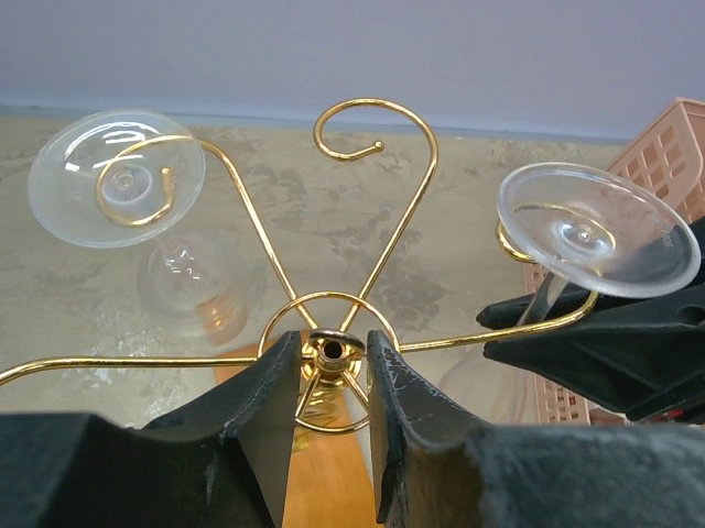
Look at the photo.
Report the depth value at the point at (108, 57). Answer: About 0.546m.
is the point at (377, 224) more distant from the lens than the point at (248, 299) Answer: Yes.
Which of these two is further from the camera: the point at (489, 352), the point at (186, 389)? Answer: The point at (186, 389).
